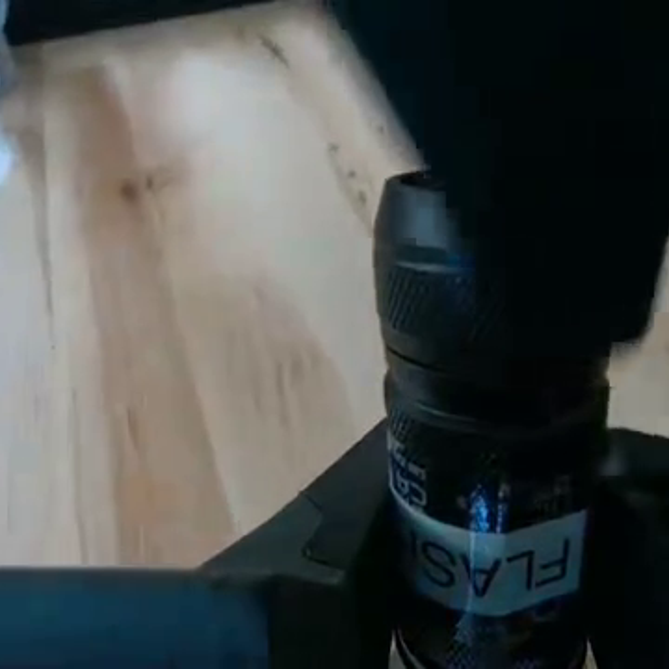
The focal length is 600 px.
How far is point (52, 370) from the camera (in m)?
0.21
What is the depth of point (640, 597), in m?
0.07
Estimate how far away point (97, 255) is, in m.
0.25
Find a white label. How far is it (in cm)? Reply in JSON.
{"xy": [487, 575], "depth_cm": 7.3}
